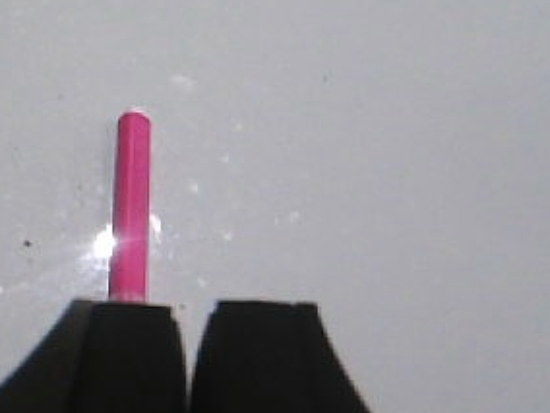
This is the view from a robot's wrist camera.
Operator: From the spot at pixel (407, 344), how far is the spot at pixel (6, 190), in centimetres?
Robot: 18.4
Operator: Give me the depth of the spot at pixel (487, 272). Answer in centimetres.
Robot: 41.6
Operator: Between the spot at pixel (407, 344) and the spot at pixel (318, 99), which is nearer the lens?
Robot: spot at pixel (407, 344)
Operator: Need depth of the spot at pixel (442, 251) from the camera. Answer in centimetres.
Robot: 42.0
Operator: Say the depth of the spot at pixel (136, 239). Answer in centimetres.
Robot: 39.8
Operator: How much distance separates the camera from the spot at pixel (6, 190), in centimetres?
Robot: 41.5
Operator: What is the depth value of the spot at pixel (539, 363), in centimetres?
Robot: 39.5
